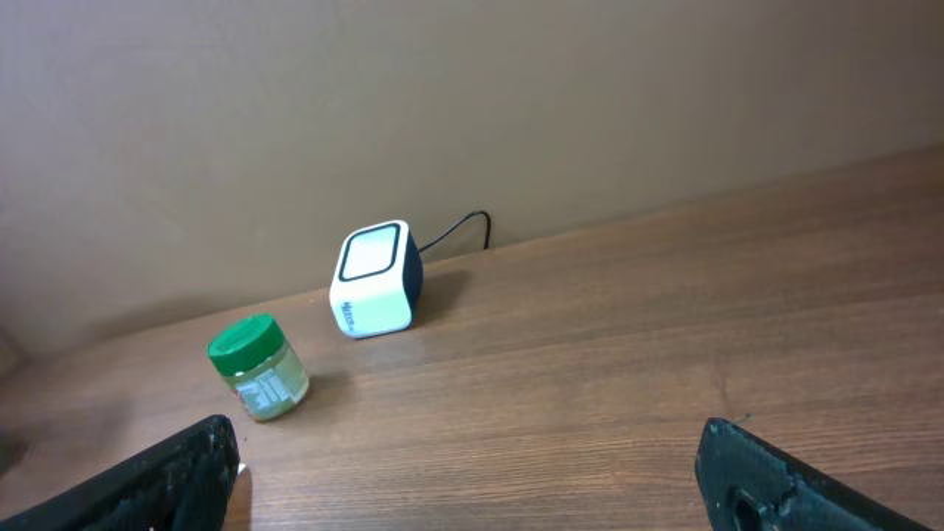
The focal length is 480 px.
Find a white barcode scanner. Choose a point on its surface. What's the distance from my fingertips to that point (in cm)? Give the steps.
Where the fingertips would meet: at (466, 439), depth ≈ 9.5 cm
White barcode scanner: at (378, 272), depth ≈ 52.3 cm
Forward = object depth − fingertip depth = 52.3 − 9.5 = 42.8 cm
Right of the fingertips ≈ -9.7 cm
Down from the fingertips ≈ -2.6 cm
Total distance = √(forward² + right² + down²) = √(42.8² + (-9.7)² + (-2.6)²) = 44.0 cm
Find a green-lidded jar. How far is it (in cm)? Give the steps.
Position in the image: (254, 359)
Edge pixels: (233, 325), (287, 410)
Span in the image = √((287 − 233)² + (410 − 325)²) = 101 px
True span ≈ 9.6 cm
Distance from the camera = focal length × true span ÷ span in the image = 480 × 9.6 ÷ 101 = 45.6 cm
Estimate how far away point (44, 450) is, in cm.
54.9
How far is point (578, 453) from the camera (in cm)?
31.0
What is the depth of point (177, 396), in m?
0.56
